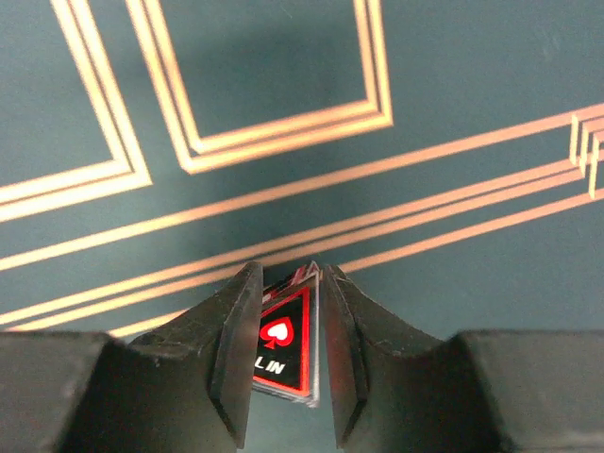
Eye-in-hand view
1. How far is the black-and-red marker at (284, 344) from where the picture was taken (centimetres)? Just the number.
14.2
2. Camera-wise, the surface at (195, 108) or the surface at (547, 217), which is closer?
surface at (195, 108)
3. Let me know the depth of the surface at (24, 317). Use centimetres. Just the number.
13.8
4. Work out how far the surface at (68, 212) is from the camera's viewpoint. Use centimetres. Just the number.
12.9
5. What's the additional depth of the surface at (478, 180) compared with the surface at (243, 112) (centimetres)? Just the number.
2.8
